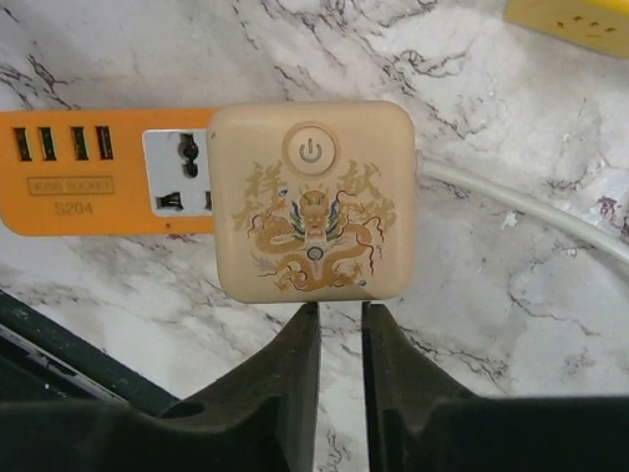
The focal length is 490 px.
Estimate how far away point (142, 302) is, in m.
0.238
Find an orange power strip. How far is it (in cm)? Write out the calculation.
Pixel: (74, 172)
Endpoints: (98, 111), (99, 233)
Apparent size = √((99 − 98)² + (233 − 111)²) = 122 px
True size ≈ 4.8 cm
Depth = focal length × true size / apparent size = 490 × 4.8 / 122 = 19.3 cm
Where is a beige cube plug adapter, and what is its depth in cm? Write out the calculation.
Pixel: (314, 178)
Endpoints: (212, 204), (414, 199)
Apparent size = √((414 − 212)² + (204 − 199)²) = 202 px
True size ≈ 5.4 cm
Depth = focal length × true size / apparent size = 490 × 5.4 / 202 = 13.1 cm
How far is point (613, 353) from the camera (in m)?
0.252
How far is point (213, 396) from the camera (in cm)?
8.0
